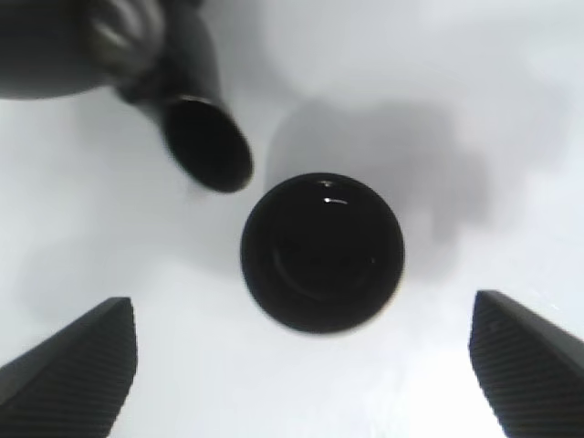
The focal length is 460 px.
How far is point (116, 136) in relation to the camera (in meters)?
0.182

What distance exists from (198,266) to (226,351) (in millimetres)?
34

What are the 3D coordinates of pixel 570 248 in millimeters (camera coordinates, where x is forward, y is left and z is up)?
(167, -101, -16)

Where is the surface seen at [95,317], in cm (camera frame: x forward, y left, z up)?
(10.3, 4.4, -2.5)

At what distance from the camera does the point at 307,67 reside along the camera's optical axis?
0.174 m

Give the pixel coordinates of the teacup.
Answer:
(321,250)

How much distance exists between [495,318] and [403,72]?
100 millimetres

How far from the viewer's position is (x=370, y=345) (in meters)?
0.170

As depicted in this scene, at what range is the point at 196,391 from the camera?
174 mm

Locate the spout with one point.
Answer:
(208, 146)

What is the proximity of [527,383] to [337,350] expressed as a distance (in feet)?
0.278

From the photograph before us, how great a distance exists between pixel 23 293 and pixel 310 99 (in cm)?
13.7

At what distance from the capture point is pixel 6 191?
7.21 inches

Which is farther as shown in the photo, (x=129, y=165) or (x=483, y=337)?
(x=129, y=165)

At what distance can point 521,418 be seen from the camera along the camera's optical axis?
9.7 centimetres

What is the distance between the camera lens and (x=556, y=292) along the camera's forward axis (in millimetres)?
167

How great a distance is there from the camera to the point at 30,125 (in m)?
0.183

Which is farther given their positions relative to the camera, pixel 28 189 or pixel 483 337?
pixel 28 189

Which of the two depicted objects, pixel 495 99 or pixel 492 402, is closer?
pixel 492 402
